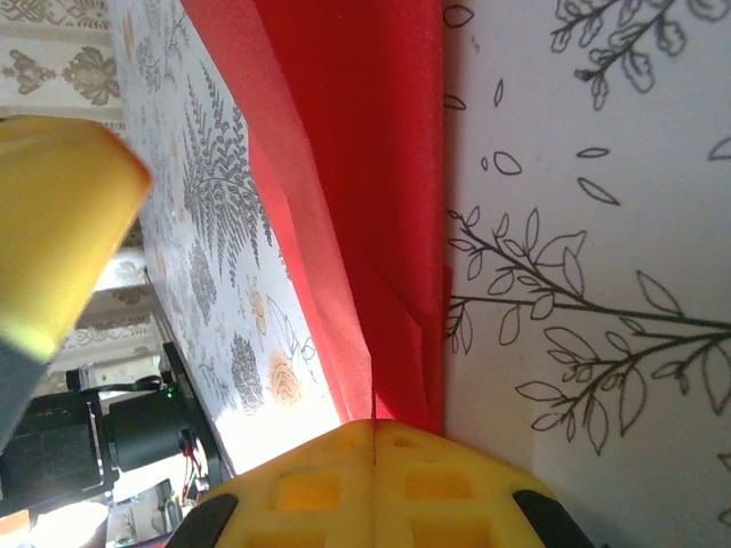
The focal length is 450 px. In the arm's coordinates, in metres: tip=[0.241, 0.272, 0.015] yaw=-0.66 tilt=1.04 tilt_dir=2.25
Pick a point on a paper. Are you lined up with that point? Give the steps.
Paper: at (354, 138)
Where the gripper would land if it went straight down: (407, 430)
Gap right in the image ≈ 0.001 m
Gap up in the image ≈ 0.061 m
Image right, in the arm's axes = (cos(yaw), sin(yaw)) = (cos(-0.66), sin(-0.66)) = (0.790, -0.613)
Image up, in the arm's axes = (-sin(yaw), cos(yaw)) = (0.613, 0.790)
Move = gap right · image right + gap up · image up = 0.001 · (0.790, -0.613) + 0.061 · (0.613, 0.790) = (0.038, 0.048) m
Target = tip + move = (0.241, 0.272) + (0.038, 0.048) = (0.279, 0.320) m
Length of the move = √(0.038² + 0.048²) = 0.061 m
Lined up (within 0.02 m)? 0.061 ≥ 0.02, so no
